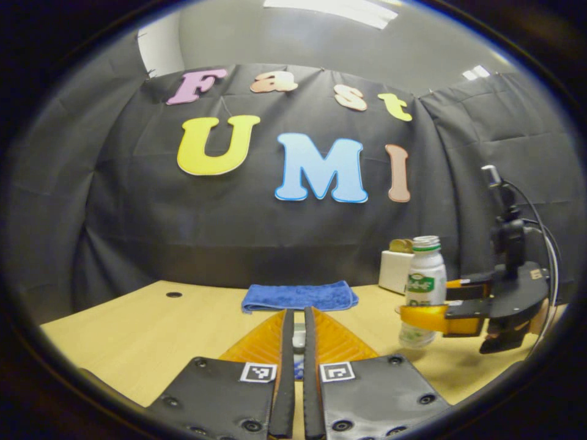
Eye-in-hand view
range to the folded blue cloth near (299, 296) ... 56 cm
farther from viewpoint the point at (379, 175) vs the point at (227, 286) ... the point at (379, 175)
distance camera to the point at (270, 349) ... 8 cm
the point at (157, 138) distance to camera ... 68 cm
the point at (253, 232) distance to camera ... 70 cm
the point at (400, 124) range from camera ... 88 cm
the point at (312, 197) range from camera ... 75 cm
